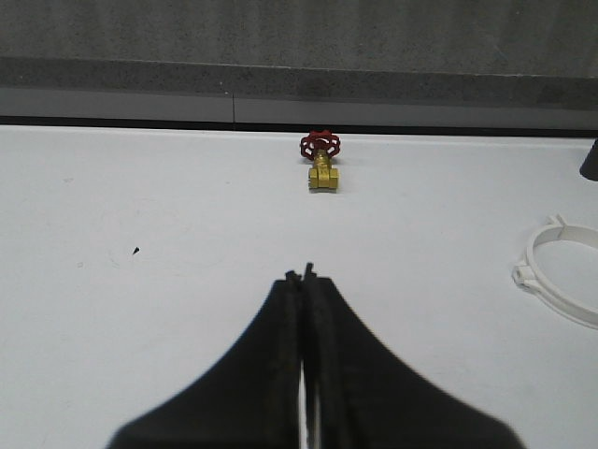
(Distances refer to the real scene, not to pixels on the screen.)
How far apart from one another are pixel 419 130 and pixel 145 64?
379 millimetres

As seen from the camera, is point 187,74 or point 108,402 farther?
point 187,74

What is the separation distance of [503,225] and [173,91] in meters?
0.440

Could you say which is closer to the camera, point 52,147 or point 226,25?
point 52,147

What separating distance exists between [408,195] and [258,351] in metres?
0.488

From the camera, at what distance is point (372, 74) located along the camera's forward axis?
59.4cm

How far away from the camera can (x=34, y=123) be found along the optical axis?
2.077ft

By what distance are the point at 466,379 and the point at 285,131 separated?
401mm

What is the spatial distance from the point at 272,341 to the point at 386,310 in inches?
13.81

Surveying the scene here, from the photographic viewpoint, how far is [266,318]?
3.95 inches

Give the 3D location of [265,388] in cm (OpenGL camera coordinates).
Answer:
(-0.5, -2.8, -7.0)

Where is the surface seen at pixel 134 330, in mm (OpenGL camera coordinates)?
(-141, -108, -392)

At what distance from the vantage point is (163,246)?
0.469m

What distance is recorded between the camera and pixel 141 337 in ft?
1.271

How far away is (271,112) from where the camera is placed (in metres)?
0.632

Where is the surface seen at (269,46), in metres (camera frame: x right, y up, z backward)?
(-0.041, 0.216, -0.631)

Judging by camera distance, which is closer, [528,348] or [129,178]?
[528,348]

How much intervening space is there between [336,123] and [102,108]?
32.0 centimetres

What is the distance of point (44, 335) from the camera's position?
38.5 centimetres

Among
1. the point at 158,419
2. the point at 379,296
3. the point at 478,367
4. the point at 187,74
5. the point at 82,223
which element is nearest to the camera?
the point at 158,419

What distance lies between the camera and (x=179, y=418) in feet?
0.198

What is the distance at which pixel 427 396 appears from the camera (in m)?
0.069

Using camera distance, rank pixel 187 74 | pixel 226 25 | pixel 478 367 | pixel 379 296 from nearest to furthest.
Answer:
1. pixel 478 367
2. pixel 379 296
3. pixel 187 74
4. pixel 226 25
